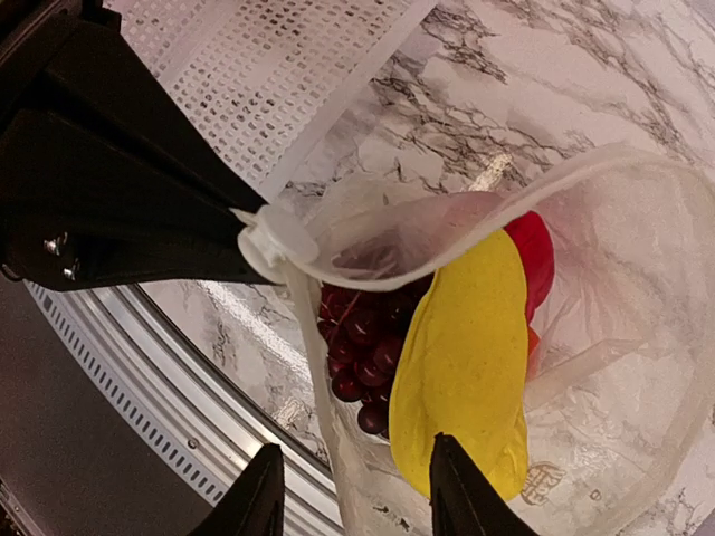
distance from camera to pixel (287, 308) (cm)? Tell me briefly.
The distance from the camera to pixel (287, 308) is 34 cm.
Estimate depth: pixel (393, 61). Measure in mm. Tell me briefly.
The z-distance from the camera to pixel (393, 61) is 330 mm.
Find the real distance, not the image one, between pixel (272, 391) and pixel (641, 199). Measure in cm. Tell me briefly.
Pixel (272, 391) and pixel (641, 199) sit about 40 cm from each other.
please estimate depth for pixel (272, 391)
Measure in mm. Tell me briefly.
In camera coordinates, pixel (272, 391) has a depth of 337 mm.
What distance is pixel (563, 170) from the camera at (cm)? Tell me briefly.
Looking through the camera, pixel (563, 170) is about 31 cm away.
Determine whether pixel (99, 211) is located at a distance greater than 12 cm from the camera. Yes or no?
no
